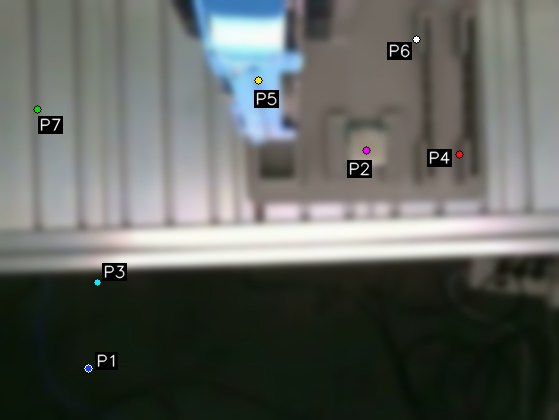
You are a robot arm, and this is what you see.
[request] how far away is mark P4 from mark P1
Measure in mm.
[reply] 1152 mm.
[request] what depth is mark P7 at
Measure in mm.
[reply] 499 mm.
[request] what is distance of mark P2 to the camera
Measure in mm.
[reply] 466 mm.
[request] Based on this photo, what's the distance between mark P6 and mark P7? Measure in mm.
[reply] 344 mm.
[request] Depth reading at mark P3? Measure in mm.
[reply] 1345 mm.
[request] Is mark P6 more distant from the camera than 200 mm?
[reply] Yes.
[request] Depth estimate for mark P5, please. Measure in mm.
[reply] 159 mm.
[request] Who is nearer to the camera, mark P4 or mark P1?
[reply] Mark P4.
